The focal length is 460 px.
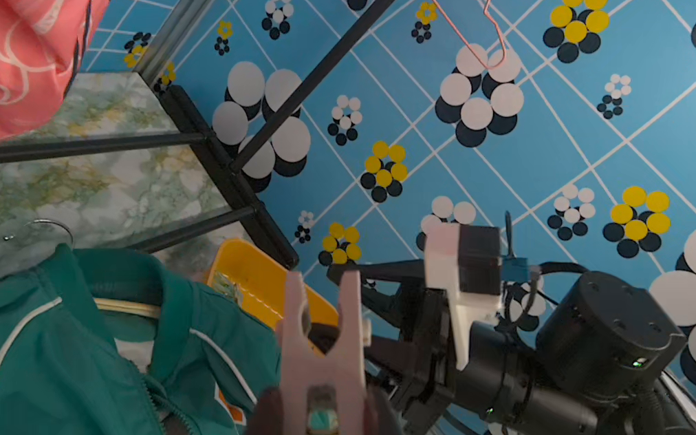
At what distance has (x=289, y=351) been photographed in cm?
9.2

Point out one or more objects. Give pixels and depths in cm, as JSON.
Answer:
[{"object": "whitish-grey clothespin", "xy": [296, 359], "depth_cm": 9.1}]

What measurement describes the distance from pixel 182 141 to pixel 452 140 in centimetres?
46.5

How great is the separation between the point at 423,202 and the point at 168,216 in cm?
41.2

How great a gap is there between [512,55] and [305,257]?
48.2 centimetres

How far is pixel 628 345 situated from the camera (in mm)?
306

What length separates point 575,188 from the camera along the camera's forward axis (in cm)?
71.0

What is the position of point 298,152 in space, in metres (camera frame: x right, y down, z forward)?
(-0.092, -0.117, 0.839)

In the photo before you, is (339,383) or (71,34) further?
(71,34)

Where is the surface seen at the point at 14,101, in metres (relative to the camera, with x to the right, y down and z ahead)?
(-0.145, -0.047, 0.186)

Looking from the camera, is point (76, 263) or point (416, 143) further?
point (416, 143)

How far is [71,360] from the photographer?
0.329 metres

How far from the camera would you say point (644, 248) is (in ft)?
2.307

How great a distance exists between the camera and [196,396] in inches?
15.63

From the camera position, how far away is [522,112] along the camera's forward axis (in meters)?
0.705

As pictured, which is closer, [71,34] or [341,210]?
[71,34]

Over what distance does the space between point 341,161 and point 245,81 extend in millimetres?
233

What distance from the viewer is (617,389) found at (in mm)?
325
